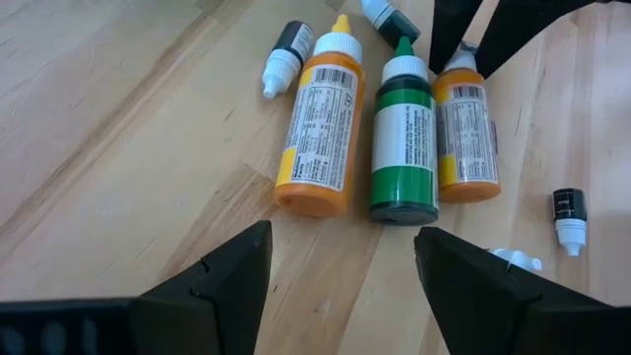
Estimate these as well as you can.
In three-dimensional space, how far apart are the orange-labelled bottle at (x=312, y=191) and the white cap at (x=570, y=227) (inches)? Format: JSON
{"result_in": 8.0}
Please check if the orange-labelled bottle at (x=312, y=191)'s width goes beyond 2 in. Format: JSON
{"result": false}
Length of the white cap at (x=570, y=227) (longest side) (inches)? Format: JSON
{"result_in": 1.0}
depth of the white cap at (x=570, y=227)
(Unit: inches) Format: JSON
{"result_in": 8.8}
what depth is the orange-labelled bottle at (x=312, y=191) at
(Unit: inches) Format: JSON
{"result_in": 5.4}
